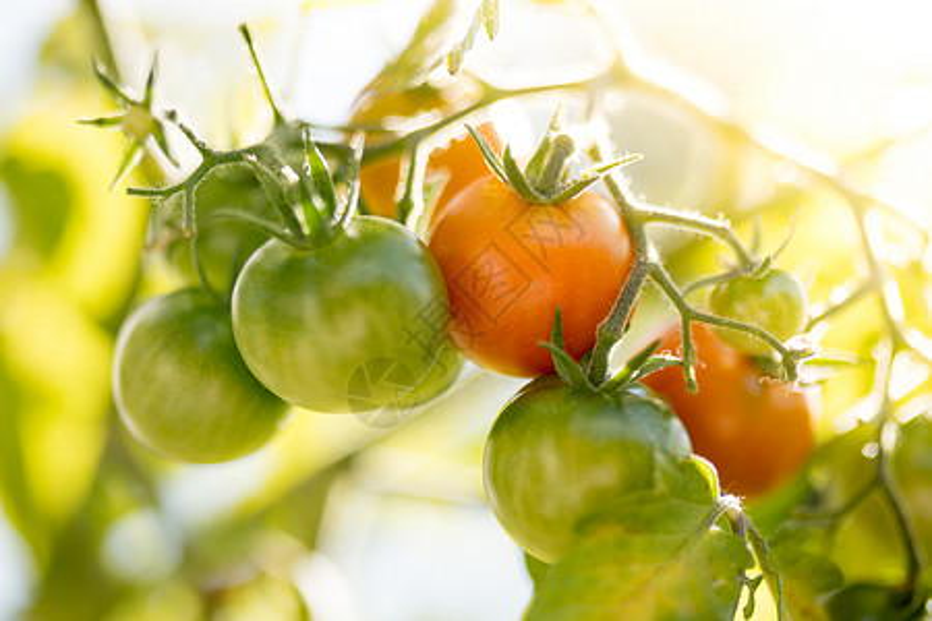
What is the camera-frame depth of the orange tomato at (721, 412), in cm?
47.1
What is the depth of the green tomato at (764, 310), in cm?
43.2
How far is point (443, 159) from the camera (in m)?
0.47
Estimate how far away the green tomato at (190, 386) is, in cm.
43.6
